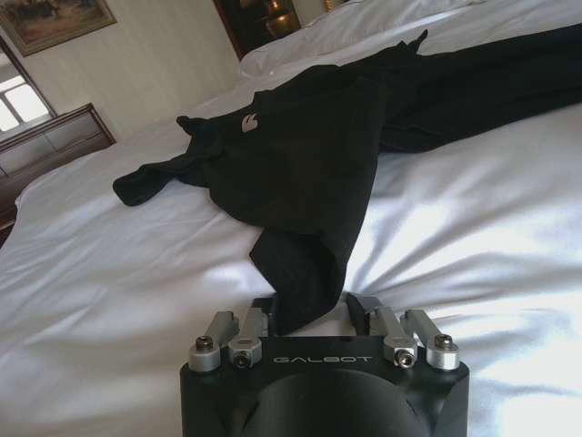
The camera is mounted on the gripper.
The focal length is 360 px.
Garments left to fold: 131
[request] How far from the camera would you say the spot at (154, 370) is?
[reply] Maybe 7.4 inches.
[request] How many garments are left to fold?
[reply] There are 131 garments left to fold.
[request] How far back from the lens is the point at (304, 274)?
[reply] The point at (304, 274) sits about 8.2 inches away.
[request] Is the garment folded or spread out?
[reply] It is loosely spread out, not folded.
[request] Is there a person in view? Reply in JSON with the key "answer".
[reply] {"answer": "no"}
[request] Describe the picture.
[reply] A robot gripper holds the edge of a black garment spread out on a bed with white bedding, with a framed picture and wooden furniture in the background.
